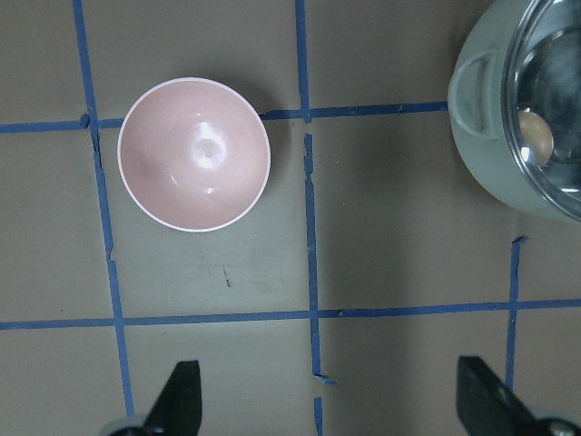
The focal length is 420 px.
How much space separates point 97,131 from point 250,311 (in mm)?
271

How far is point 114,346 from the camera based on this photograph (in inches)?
20.45

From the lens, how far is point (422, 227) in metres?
0.48

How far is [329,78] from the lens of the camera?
455mm

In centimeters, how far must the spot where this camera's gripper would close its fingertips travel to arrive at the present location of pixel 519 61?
29.5

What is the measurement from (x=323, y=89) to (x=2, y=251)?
16.60 inches

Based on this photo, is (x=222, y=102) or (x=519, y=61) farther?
(x=222, y=102)

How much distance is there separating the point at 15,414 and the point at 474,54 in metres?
0.68

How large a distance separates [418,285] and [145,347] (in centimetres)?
34.2

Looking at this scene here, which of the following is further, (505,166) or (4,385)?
(4,385)

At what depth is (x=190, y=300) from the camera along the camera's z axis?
0.51 meters

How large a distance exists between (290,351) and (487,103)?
35.3cm

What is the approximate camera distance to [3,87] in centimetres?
46.1

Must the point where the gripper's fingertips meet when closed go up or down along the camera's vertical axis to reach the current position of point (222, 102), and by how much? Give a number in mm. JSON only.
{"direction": "up", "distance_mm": 175}

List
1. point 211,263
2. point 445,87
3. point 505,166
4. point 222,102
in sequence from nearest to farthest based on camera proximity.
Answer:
point 505,166 < point 222,102 < point 445,87 < point 211,263

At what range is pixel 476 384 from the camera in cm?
13.0

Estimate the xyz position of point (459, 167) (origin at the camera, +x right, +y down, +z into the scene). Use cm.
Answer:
(18.5, -5.6, 47.0)

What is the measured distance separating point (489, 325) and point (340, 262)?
7.76 inches

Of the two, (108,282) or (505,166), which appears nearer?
(505,166)

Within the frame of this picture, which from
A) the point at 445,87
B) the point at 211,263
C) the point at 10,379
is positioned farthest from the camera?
the point at 10,379

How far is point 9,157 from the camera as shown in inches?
18.74

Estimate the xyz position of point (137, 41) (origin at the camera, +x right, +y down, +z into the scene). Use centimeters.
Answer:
(-16.9, -18.9, 45.0)

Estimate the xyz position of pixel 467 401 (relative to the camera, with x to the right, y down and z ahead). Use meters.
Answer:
(0.056, 0.060, 0.137)

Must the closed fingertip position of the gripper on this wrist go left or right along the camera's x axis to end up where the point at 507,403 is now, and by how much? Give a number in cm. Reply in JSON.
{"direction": "right", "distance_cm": 4.6}

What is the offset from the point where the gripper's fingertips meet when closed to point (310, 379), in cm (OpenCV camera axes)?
(0.7, 14.4, 36.4)

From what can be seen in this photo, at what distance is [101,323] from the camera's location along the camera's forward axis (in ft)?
1.69

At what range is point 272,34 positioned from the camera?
447mm
